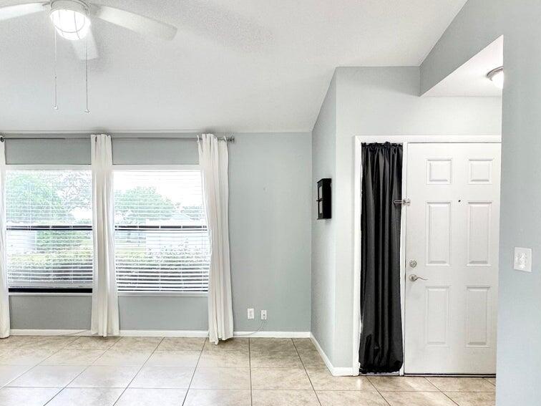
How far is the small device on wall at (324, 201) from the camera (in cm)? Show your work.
Endpoints: (324, 178), (324, 220)
Real size ≈ 39.1 cm
Size in pixels = 220 - 178 = 42 px
Focal length ≈ 390 px
Depth = focal length × real size / size in pixels = 390 × 39.1 / 42 = 363.1 cm
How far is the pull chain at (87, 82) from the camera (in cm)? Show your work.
Endpoints: (86, 58), (87, 113)
Real size ≈ 32.6 cm
Size in pixels = √((87 - 86)² + (113 - 58)²) = 55 px
Depth = focal length × real size / size in pixels = 390 × 32.6 / 55 = 231.2 cm
